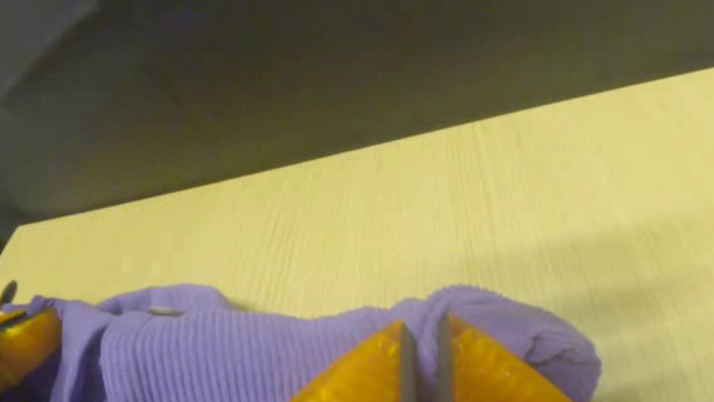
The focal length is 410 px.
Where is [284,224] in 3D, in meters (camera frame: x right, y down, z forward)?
(-0.047, 0.018, 0.257)

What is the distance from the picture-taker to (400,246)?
0.209 m

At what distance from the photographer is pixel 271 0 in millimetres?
201

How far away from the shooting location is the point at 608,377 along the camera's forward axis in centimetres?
11.7

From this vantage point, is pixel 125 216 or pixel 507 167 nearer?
pixel 507 167

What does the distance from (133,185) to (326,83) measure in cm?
24.3

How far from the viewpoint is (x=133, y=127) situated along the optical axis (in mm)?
294

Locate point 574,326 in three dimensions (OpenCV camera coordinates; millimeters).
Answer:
(85, 61, 139)

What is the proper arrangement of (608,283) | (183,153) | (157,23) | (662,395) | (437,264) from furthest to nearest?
(183,153), (157,23), (437,264), (608,283), (662,395)

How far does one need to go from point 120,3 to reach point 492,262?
0.289 meters

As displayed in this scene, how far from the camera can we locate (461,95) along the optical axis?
9.46 inches

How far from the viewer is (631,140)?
190mm

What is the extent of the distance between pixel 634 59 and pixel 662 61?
0.024 meters

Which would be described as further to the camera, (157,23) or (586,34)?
(157,23)

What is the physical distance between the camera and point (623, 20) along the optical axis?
0.180 m

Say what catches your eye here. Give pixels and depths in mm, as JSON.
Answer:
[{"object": "table", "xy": [687, 218], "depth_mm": 144}]

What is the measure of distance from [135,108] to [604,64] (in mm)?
343

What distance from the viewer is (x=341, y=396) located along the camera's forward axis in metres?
0.099
